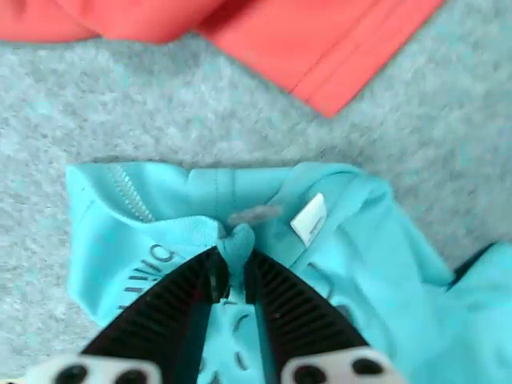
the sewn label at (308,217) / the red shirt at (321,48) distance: 6.3 cm
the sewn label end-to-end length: 1.6 cm
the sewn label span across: 1.1 cm
